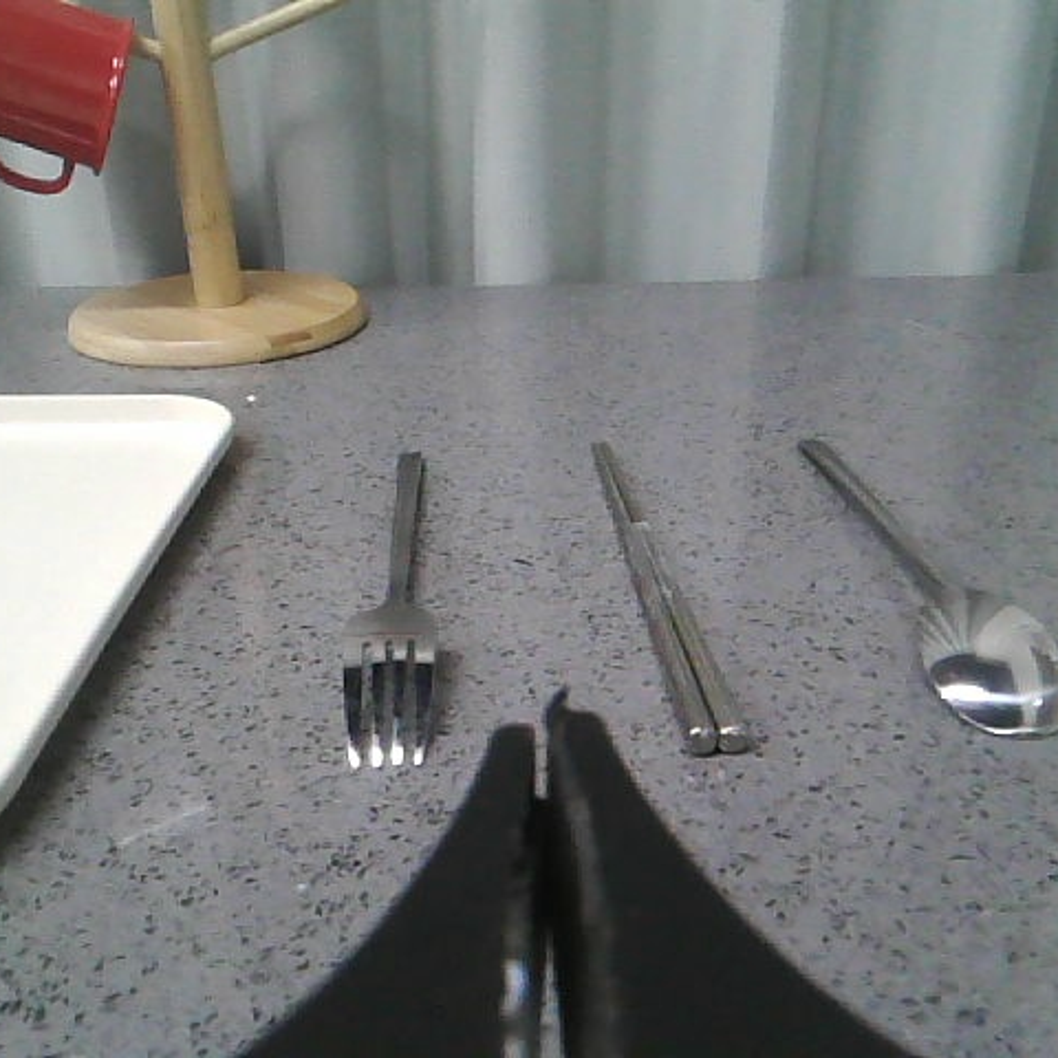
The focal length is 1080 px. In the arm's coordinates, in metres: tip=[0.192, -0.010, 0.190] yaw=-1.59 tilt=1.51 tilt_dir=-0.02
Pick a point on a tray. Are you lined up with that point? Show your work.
Tray: pixel (3, 523)
Spot straight below the gripper: below the picture
Gap right in the picture ≈ -0.184 m
Gap up in the picture ≈ 0.237 m
Picture right, in the arm's axes = (cos(yaw), sin(yaw)) = (cos(-1.59), sin(-1.59)) = (-0.019, -1.000)
Picture up, in the arm's axes = (-sin(yaw), cos(yaw)) = (1.000, -0.019)
Move = gap right · picture right + gap up · picture up = -0.184 · (-0.019, -1.000) + 0.237 · (1.000, -0.019) = (0.240, 0.179) m
New position = tip + move = (0.192, -0.010) + (0.240, 0.179) = (0.432, 0.169) m
Length of the move = √(0.240² + 0.179²) = 0.299 m
Lined up (within 0.02 m)? 0.299 ≥ 0.02, so no
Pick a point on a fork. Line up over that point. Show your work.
Fork: pixel (386, 640)
Spot straight below the gripper: below the picture
Gap right in the picture ≈ -0.043 m
Gap up in the picture ≈ 0.142 m
Picture right, in the arm's axes = (cos(yaw), sin(yaw)) = (cos(-1.59), sin(-1.59)) = (-0.019, -1.000)
Picture up, in the arm's axes = (-sin(yaw), cos(yaw)) = (1.000, -0.019)
Move = gap right · picture right + gap up · picture up = -0.043 · (-0.019, -1.000) + 0.142 · (1.000, -0.019) = (0.143, 0.040) m
New position = tip + move = (0.192, -0.010) + (0.143, 0.040) = (0.335, 0.030) m
Length of the move = √(0.143² + 0.040²) = 0.148 m
Already lined up (within 0.02 m)? 0.148 ≥ 0.02, so no
